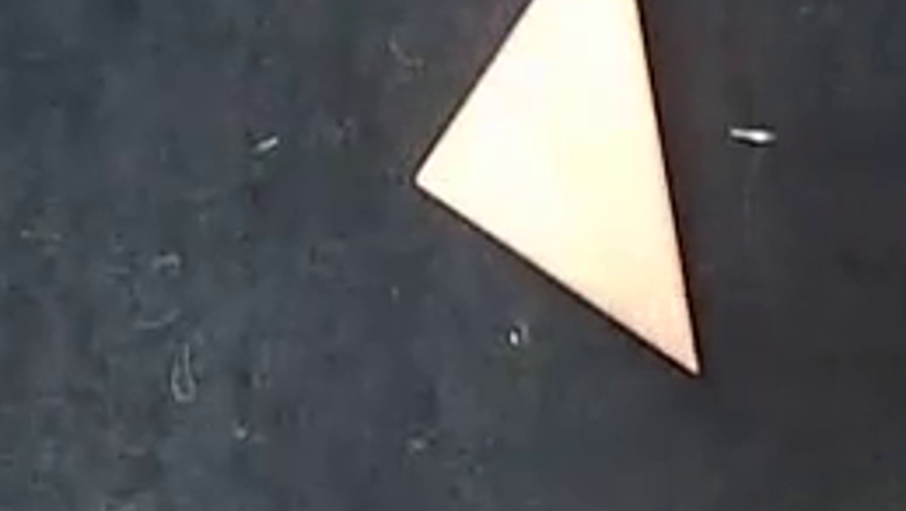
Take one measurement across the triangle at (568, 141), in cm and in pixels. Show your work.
Physical span ≈ 2.5 cm
Edges: (421, 167), (659, 126)
Span in the image = sqrt((659 - 421)^2 + (167 - 126)^2) = 242 px
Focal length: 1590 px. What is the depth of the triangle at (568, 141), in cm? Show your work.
Depth = focal length * physical span / span in the image = 1590 * 2.5 / 242 = 16.4 cm
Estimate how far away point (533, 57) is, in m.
0.161
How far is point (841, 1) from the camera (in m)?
0.160
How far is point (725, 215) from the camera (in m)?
0.165
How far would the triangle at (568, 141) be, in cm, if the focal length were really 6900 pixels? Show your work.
Depth = focal length * physical span / span in the image = 6900 * 2.5 / 242 = 71.3 cm
